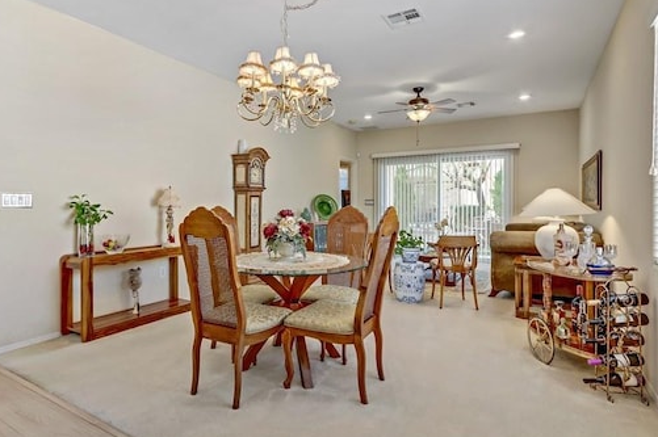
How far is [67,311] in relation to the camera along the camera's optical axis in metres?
3.31

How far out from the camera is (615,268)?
298cm

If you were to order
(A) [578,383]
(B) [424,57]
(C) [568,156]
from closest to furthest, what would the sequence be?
(A) [578,383], (B) [424,57], (C) [568,156]

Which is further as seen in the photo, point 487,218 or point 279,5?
point 487,218

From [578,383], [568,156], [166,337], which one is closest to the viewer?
[578,383]

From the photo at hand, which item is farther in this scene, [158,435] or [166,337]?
[166,337]

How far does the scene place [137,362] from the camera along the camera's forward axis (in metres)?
2.80

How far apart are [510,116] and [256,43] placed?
5.12m

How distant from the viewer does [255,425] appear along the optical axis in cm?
206

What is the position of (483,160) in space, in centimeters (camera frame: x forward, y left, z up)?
(758, -285, 108)

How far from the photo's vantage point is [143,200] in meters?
4.01

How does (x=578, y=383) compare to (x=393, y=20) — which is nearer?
(x=578, y=383)

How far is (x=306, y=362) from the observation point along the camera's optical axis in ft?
8.39

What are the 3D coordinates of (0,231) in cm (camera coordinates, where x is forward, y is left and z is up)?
(289, 253, -10)

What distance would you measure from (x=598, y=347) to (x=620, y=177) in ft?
4.85

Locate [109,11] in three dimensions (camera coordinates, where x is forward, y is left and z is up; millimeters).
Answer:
(3210, 1867, 1765)

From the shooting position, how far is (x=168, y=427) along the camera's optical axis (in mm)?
2012

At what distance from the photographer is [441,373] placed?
9.12ft

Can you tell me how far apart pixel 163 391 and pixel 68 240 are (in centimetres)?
183

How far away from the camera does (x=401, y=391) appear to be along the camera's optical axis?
2.49m

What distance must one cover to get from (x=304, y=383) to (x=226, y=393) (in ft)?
1.56

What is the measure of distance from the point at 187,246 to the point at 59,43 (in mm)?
2404

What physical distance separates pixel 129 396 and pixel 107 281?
1.76m
